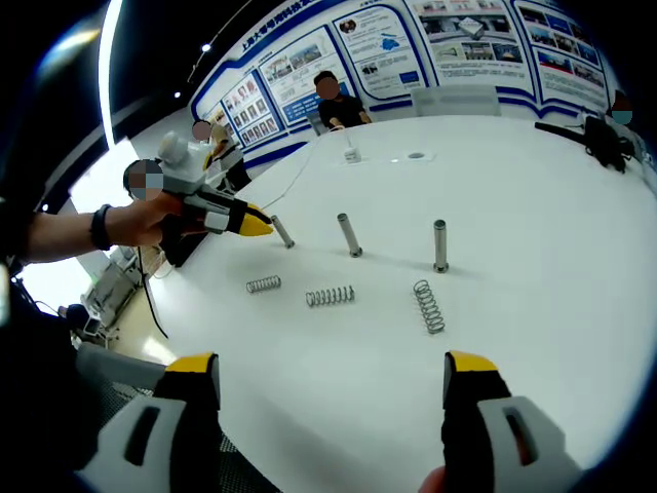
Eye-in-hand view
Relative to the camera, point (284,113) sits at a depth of 243.5cm.
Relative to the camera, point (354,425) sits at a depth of 12.6cm.
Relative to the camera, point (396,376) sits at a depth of 14.7cm.
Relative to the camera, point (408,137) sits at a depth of 59.0cm.
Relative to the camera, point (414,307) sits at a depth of 18.8cm.
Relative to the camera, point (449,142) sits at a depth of 46.3cm.
